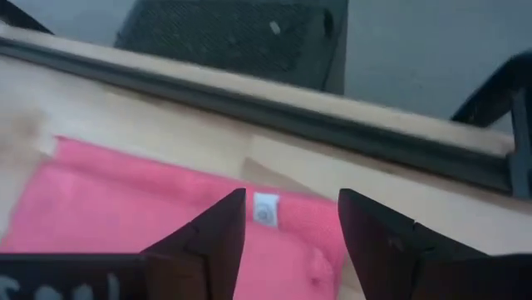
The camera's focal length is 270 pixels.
the white label left/right from fingers (centimetres; use signs: + is right):
-1.2
the white label approach-axis distance ahead of gripper (centimetres):
9.2
